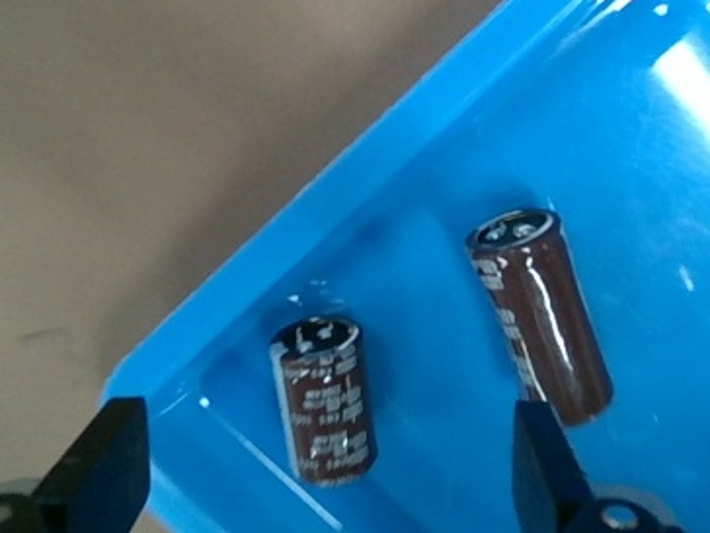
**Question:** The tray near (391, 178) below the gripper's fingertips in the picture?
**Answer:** No

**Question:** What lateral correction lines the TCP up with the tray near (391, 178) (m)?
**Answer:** 0.014 metres to the right

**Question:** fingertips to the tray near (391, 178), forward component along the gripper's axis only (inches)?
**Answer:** Approx. 1.7 inches

